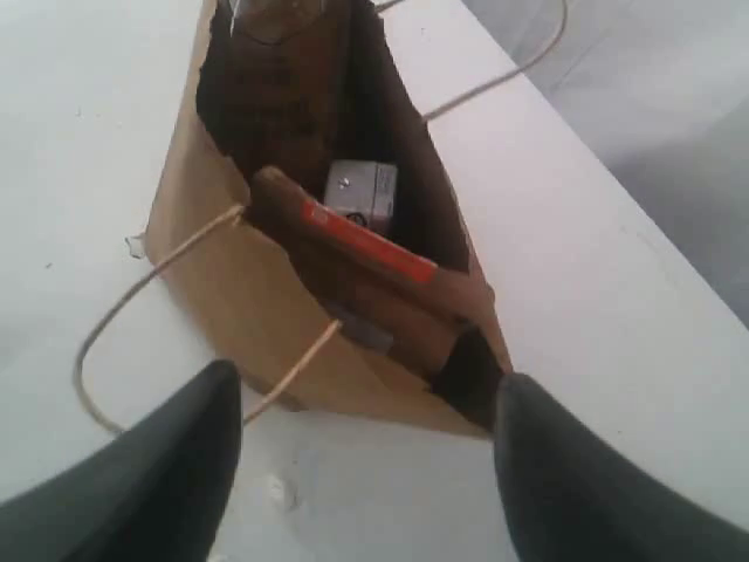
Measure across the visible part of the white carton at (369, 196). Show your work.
Physical span: about 4.1 cm
Opposite edges: (326, 189), (393, 201)
Span in the image = sqrt((393 - 326)^2 + (201 - 189)^2) = 68 px
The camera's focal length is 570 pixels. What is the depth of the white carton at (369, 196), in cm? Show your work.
Depth = focal length * physical span / span in the image = 570 * 4.1 / 68 = 34.4 cm
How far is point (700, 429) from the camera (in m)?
0.55
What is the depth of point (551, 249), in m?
0.59
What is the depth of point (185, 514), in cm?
8.8
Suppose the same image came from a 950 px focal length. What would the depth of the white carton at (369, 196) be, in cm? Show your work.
Depth = focal length * physical span / span in the image = 950 * 4.1 / 68 = 57.3 cm
